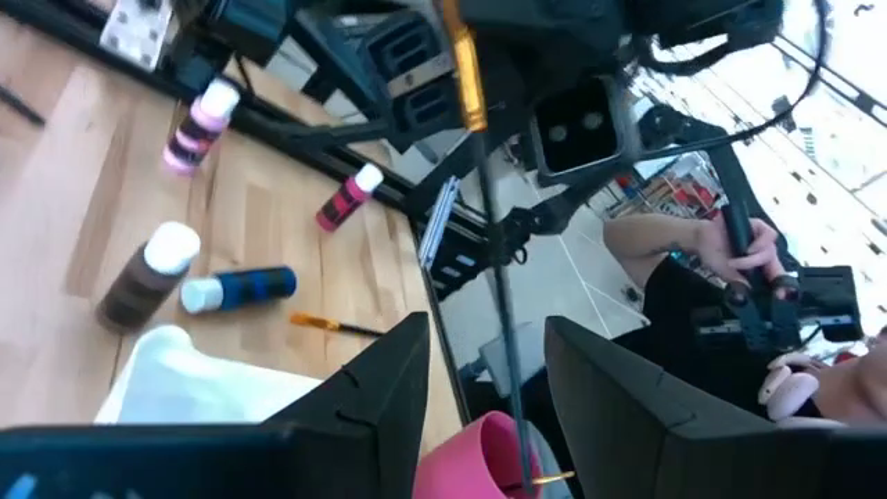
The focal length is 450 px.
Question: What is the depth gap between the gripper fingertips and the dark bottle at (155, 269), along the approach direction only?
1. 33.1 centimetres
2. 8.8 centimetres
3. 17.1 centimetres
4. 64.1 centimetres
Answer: 3. 17.1 centimetres

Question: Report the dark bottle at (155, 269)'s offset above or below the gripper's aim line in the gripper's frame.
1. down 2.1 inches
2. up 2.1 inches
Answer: 1. down 2.1 inches

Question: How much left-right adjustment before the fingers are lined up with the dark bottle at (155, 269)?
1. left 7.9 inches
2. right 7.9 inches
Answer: 1. left 7.9 inches

